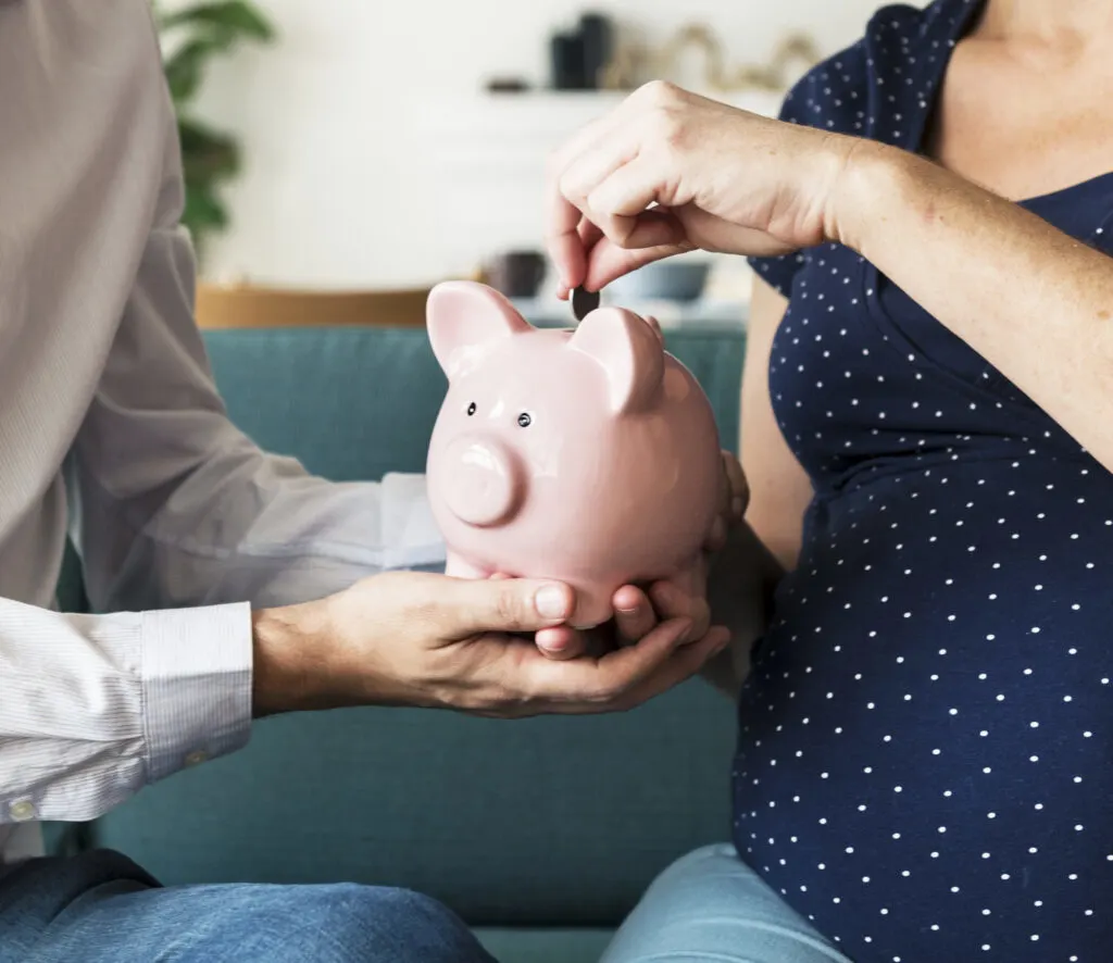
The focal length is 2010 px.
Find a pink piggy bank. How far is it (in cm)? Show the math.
Pixel: (567, 449)
Opposite edges: (430, 295), (695, 589)
Apparent span = √((695 − 430)² + (589 − 295)²) = 396 px
True span ≈ 17.8 cm
Depth = focal length × true span ÷ apparent span = 2010 × 17.8 ÷ 396 = 90.3 cm
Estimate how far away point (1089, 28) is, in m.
1.079
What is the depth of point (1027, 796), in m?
0.927
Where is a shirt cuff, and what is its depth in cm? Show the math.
Pixel: (196, 685)
Opposite edges: (178, 770), (207, 607)
Apparent span = √((207 − 178)² + (770 − 607)²) = 166 px
True span ≈ 7.5 cm
Depth = focal length × true span ÷ apparent span = 2010 × 7.5 ÷ 166 = 90.8 cm
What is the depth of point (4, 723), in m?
0.890
